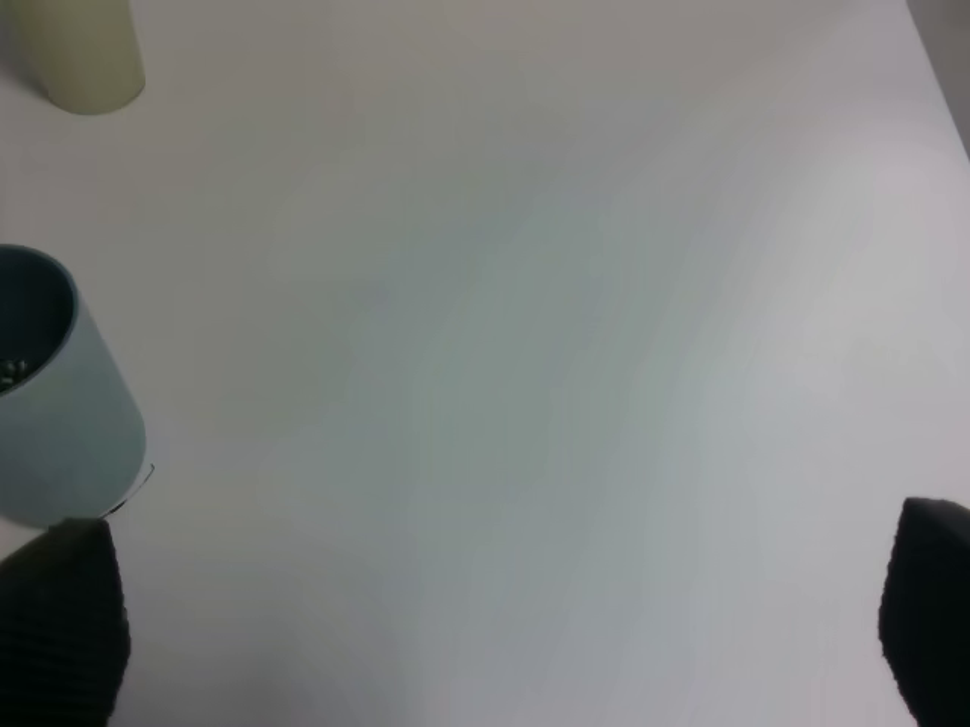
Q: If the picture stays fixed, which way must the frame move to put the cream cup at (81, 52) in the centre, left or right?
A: Left
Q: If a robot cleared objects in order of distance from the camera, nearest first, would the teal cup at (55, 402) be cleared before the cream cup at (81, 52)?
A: Yes
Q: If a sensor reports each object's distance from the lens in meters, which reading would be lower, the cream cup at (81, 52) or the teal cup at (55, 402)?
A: The teal cup
